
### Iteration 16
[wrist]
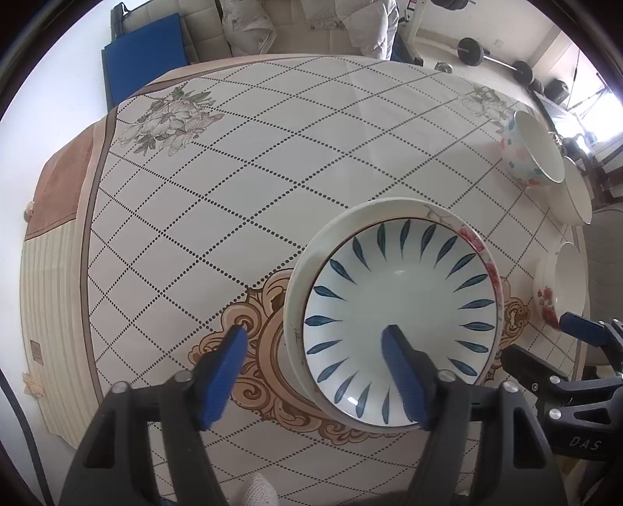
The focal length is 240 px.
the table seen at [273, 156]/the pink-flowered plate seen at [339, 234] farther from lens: table

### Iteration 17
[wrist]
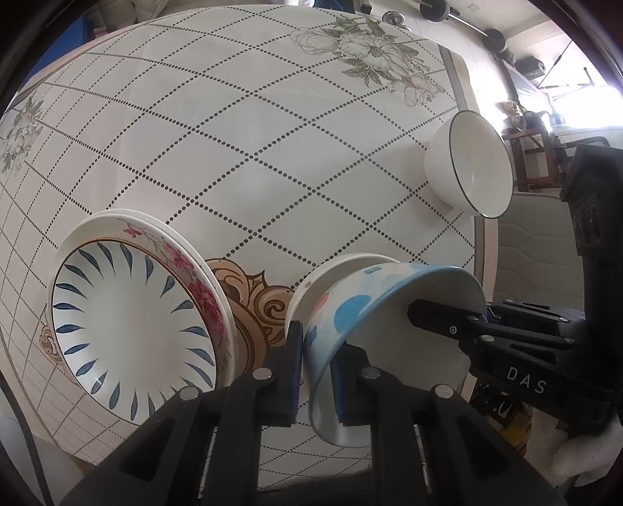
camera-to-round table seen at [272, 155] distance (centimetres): 19.0
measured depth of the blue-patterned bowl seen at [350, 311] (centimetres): 9.2
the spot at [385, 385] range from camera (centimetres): 6.9

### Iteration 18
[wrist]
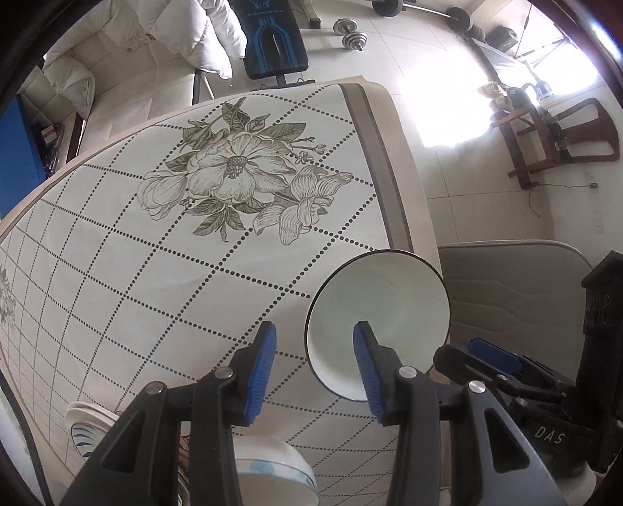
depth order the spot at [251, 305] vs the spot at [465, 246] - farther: spot at [465, 246]

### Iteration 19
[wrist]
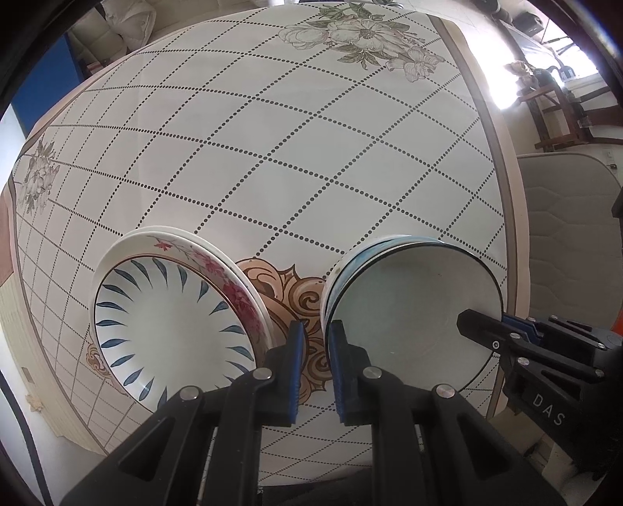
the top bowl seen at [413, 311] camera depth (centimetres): 15.7
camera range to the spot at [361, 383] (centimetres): 7.4

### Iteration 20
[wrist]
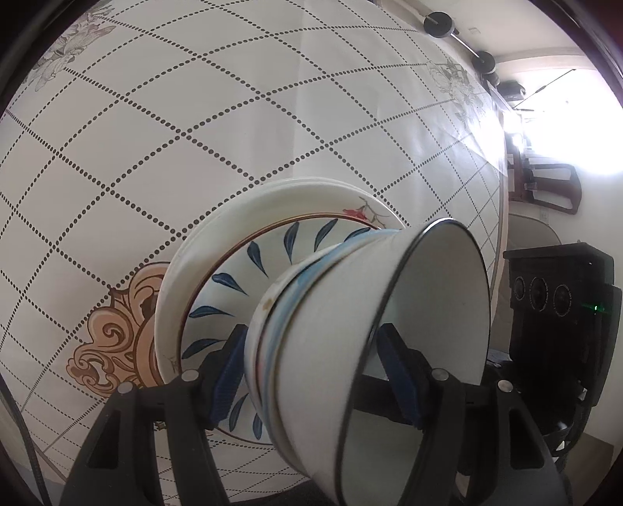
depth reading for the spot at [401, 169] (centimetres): 20.6

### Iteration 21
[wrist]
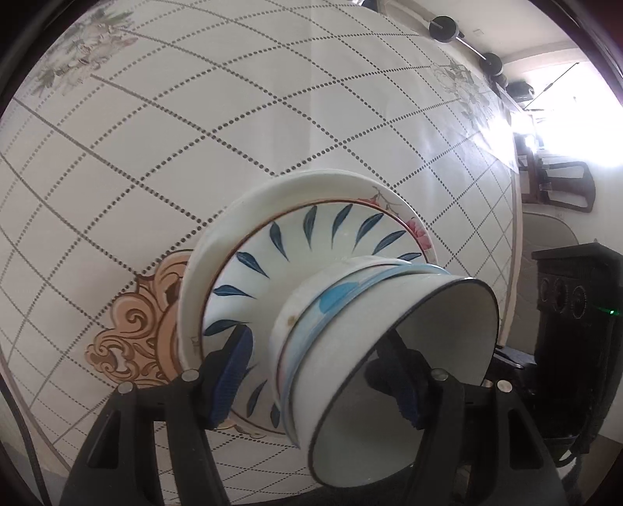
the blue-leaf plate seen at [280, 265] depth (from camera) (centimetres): 15.2
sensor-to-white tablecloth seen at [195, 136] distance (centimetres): 14.0
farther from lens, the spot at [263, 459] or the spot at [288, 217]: spot at [263, 459]
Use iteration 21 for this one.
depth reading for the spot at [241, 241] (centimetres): 12.0
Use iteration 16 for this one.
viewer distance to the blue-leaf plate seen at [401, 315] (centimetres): 19.8
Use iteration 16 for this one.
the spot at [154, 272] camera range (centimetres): 22.5
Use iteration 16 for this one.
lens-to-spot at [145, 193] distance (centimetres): 23.7
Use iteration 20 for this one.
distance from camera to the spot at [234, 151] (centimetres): 14.1
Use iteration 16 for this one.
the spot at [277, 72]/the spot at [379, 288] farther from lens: spot at [277, 72]
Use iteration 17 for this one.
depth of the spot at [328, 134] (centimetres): 19.8
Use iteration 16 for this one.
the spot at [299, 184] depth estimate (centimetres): 23.4
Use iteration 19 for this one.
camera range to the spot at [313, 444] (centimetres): 24.9
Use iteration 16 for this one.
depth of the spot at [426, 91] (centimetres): 25.2
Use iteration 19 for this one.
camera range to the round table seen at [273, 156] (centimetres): 19.6
